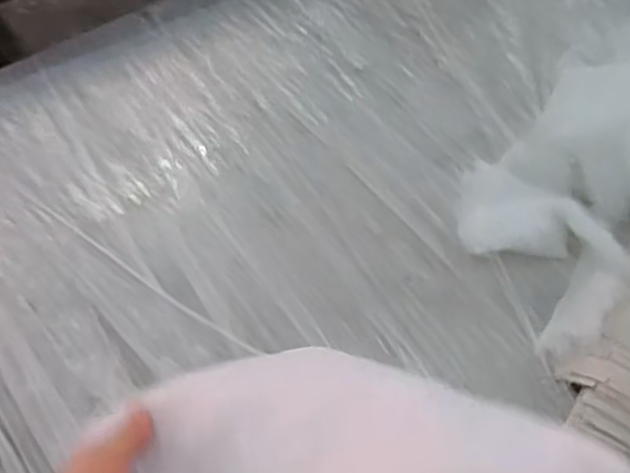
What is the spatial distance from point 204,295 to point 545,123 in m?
0.488

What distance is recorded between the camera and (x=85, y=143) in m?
1.030

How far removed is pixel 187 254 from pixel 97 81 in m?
0.340

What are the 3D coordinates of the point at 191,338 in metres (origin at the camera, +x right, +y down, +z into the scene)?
(-0.142, 0.125, 0.837)

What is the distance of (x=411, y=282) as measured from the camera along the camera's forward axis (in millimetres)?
850

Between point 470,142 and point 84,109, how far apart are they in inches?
21.44

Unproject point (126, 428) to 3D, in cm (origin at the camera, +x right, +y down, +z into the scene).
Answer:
(-13.3, 13.9, 50.2)

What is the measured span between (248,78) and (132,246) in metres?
0.312

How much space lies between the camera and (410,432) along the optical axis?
1.401ft

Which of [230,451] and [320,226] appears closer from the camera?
[230,451]

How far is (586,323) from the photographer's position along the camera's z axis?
2.429 ft

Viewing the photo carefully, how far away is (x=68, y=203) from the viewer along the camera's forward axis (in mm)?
967

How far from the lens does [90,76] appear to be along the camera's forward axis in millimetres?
1107

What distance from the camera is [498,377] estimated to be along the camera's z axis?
76.8 centimetres

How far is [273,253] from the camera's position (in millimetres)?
905

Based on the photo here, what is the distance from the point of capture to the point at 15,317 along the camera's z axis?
880 mm

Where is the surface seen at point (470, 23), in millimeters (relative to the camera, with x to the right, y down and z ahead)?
(240, -315, 1091)

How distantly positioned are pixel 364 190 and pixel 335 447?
521 millimetres

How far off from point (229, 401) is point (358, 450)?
0.402ft
